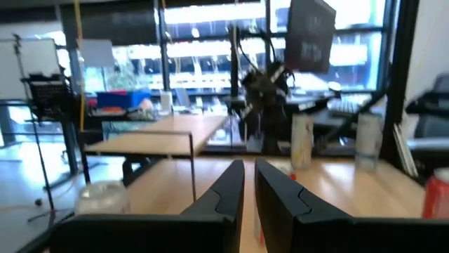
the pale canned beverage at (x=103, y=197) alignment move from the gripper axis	Left by 6.5 inches, down by 4.8 inches.
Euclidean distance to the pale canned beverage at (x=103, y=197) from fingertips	9.8 inches.
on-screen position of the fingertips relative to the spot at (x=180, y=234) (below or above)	Above.
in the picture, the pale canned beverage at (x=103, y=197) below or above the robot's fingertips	Below.
